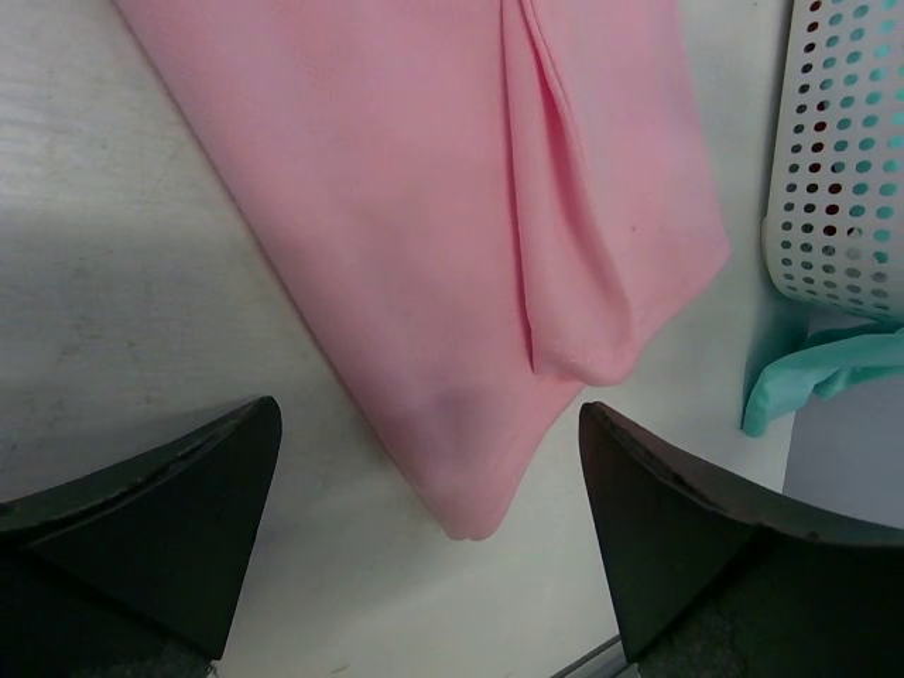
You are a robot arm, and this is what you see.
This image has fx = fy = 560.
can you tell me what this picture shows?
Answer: a pink cloth with a folded-over part lies on a pale surface between two dark gripper fingers, with a white basket and some teal fabric off to the right.
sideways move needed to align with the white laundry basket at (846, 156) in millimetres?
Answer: Right 217 mm.
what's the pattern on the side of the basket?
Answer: it's covered in rows of small round holes.
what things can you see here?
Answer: pink cloth, white basket, teal fabric, dark gripper fingers
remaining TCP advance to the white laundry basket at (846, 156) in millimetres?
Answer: Roughly 189 mm.
